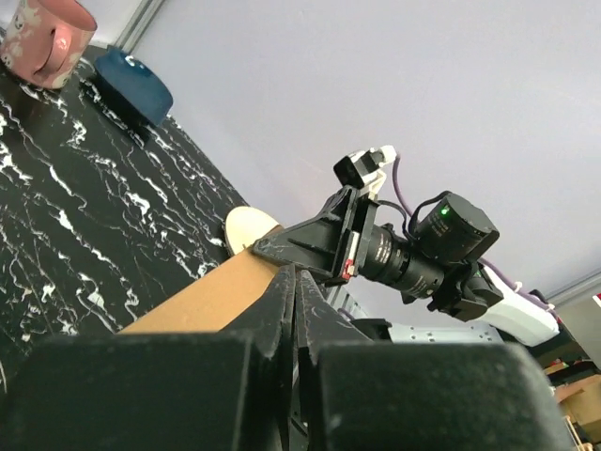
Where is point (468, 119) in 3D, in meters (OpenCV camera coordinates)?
(0.316, -0.207, 0.690)

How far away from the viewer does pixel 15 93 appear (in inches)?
19.79

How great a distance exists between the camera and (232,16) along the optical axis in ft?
2.453

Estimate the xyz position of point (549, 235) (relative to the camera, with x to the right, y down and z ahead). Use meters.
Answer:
(0.489, 0.012, 0.715)

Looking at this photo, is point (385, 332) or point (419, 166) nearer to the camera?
point (385, 332)

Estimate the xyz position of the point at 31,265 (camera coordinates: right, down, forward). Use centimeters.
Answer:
(-28.2, 3.8, 37.7)

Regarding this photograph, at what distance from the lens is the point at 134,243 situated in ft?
1.626

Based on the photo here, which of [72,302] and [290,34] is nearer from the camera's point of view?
[72,302]

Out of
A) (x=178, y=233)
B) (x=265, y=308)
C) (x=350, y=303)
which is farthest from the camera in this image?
(x=350, y=303)

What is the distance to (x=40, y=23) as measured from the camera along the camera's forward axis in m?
0.476

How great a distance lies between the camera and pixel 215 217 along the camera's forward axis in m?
0.671

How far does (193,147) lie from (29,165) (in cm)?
34.9

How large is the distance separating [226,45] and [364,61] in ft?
0.966

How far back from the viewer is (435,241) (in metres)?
0.367

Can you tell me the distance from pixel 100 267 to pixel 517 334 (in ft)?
1.877

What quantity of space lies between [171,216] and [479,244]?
446 millimetres

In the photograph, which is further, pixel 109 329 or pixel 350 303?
pixel 350 303

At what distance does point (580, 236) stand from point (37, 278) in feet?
2.874

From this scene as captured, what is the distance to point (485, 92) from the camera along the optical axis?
0.668m

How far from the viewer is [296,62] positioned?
742 mm

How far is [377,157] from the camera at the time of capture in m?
0.403

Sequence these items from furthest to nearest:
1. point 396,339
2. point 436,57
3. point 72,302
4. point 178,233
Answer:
point 436,57 → point 178,233 → point 396,339 → point 72,302

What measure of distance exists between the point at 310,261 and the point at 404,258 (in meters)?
0.103
